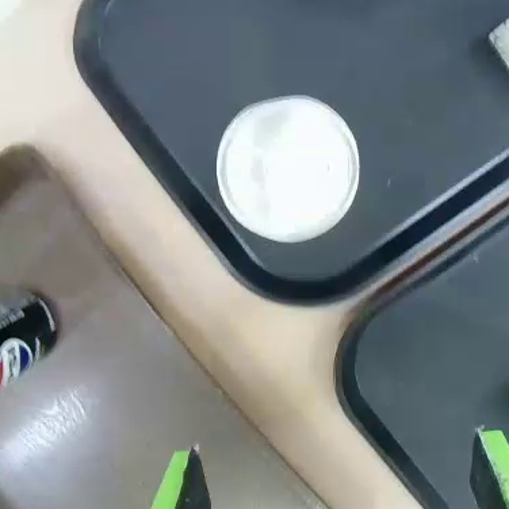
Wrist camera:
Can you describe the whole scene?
Three trays rest on a light tan surface, one brownish-grey and two dark. A round white item sits on the upper dark tray, and a black can with a round logo is on the brownish tray. Green-and-black gripper tips show at the bottom of the view.
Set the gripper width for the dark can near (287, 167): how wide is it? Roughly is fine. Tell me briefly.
Around 9 centimeters, I'd say.
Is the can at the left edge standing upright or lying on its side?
The can is lying on its side.
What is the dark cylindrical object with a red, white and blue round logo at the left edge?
A soda can
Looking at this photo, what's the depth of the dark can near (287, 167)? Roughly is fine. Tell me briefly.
Depth: 28 centimeters.
